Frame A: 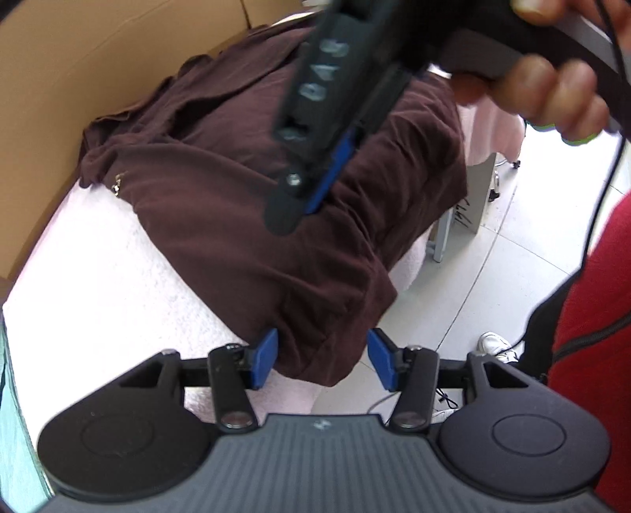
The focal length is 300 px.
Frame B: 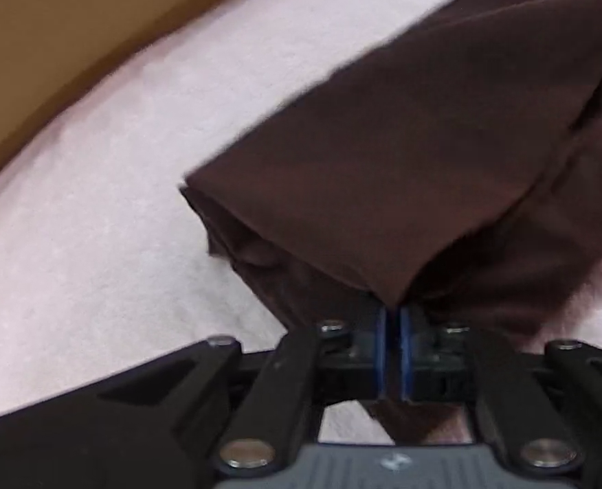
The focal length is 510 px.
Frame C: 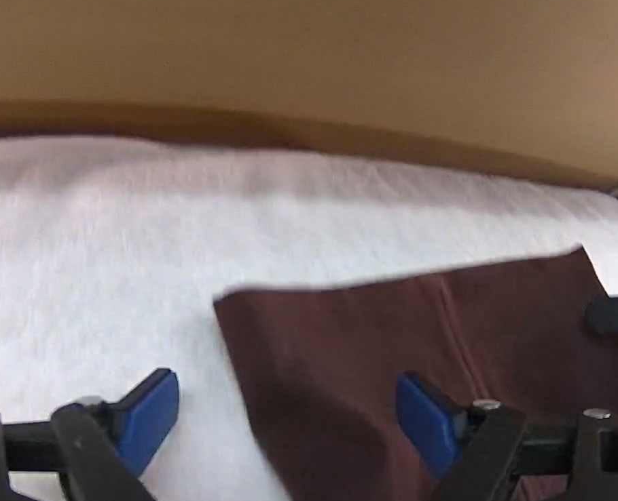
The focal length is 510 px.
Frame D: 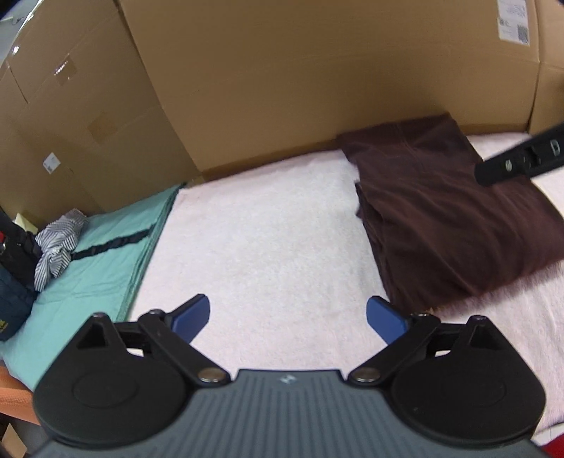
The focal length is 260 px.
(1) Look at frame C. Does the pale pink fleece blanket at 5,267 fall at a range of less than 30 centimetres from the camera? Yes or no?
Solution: yes
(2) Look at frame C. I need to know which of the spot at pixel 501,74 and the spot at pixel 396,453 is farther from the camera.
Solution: the spot at pixel 501,74
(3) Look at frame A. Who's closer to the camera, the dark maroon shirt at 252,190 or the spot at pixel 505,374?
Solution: the spot at pixel 505,374
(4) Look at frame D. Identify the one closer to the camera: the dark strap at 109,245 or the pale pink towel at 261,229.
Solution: the pale pink towel
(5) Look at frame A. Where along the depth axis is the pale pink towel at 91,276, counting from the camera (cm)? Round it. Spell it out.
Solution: twenty-two centimetres
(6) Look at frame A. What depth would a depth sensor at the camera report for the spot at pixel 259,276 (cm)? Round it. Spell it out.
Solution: sixteen centimetres
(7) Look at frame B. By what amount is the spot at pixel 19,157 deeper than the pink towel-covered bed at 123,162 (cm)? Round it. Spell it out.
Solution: six centimetres
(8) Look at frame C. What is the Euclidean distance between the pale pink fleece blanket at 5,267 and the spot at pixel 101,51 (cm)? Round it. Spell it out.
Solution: nine centimetres
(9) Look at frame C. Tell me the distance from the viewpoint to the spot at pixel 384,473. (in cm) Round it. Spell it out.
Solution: sixteen centimetres
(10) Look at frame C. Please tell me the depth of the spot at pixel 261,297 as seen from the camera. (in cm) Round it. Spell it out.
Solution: nineteen centimetres
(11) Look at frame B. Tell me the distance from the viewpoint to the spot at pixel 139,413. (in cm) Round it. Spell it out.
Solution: seven centimetres
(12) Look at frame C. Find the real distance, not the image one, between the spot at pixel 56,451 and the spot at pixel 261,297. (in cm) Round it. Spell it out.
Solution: eleven centimetres
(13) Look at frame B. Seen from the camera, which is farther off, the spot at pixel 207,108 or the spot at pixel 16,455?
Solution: the spot at pixel 207,108
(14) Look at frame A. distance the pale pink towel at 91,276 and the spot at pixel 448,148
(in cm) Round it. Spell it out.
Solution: thirty-five centimetres
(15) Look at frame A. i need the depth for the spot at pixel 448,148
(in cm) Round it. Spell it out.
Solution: twenty-three centimetres
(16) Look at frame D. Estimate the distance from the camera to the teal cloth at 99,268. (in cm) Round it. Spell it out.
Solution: thirty-eight centimetres
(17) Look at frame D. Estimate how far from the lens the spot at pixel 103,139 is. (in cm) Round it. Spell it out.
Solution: forty centimetres
